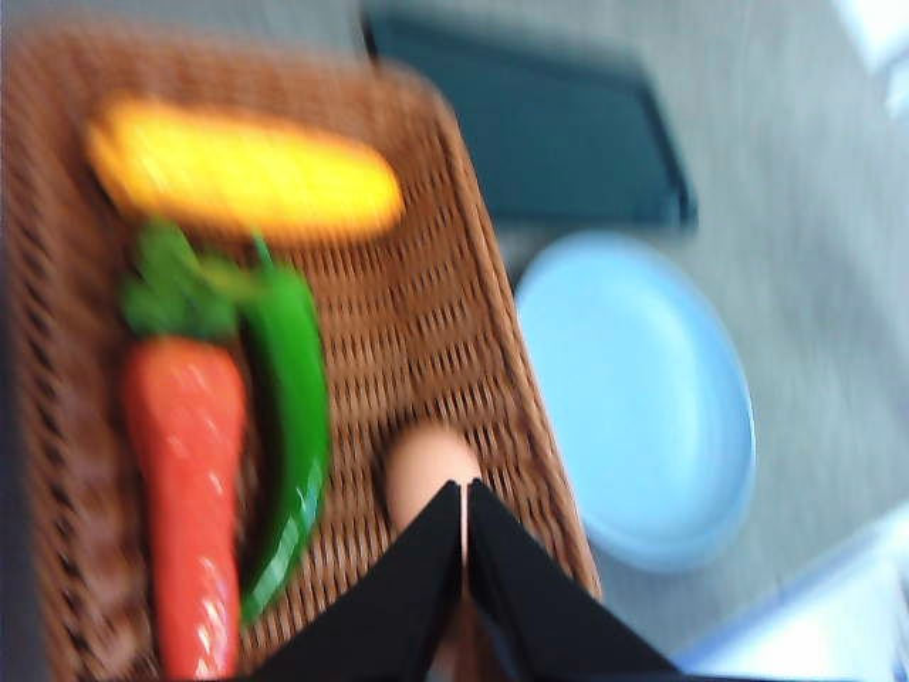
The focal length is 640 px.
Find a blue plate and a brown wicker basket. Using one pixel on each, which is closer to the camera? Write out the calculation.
Blue plate: pixel (632, 354), depth ≈ 43.9 cm
Brown wicker basket: pixel (421, 340), depth ≈ 32.7 cm
Depths: 32.7 < 43.9
Answer: brown wicker basket
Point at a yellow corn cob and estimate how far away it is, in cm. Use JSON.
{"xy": [229, 171], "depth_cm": 26.4}
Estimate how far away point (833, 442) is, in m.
0.531
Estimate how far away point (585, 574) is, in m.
0.281
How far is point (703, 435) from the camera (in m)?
0.445
